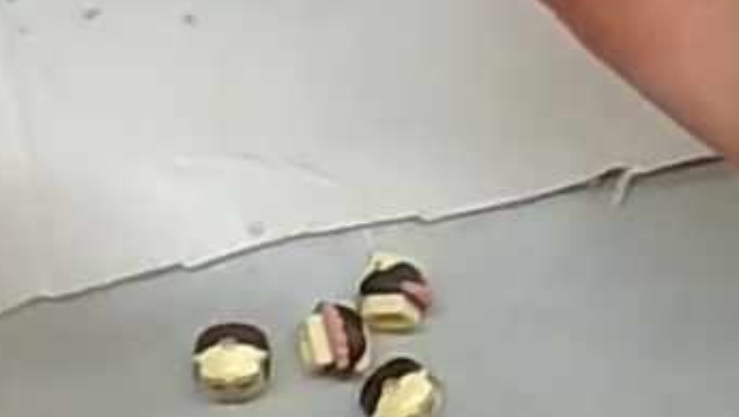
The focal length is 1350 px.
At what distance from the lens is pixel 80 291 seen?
30.7 cm

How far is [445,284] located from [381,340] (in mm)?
19

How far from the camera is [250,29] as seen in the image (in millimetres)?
310

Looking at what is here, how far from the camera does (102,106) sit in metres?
0.31

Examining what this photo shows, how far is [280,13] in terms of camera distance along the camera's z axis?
310 mm

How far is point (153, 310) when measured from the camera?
1.005ft

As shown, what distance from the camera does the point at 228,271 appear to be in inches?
12.12

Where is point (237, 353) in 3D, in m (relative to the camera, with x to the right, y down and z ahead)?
(-0.028, 0.031, 0.292)

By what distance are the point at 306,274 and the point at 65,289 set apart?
2.08 inches

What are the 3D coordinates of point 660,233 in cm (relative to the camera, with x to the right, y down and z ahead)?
(6.5, 0.5, 29.9)

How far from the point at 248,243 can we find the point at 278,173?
0.057ft

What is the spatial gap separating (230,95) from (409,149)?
42 mm

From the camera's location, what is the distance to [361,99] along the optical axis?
309 millimetres

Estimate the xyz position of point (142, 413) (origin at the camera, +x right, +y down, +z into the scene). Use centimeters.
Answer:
(-5.0, 4.6, 30.5)

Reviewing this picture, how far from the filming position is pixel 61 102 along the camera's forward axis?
31.1cm

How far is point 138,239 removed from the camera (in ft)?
1.01

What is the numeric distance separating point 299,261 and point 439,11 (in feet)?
0.21

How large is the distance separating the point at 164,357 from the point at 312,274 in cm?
3.8
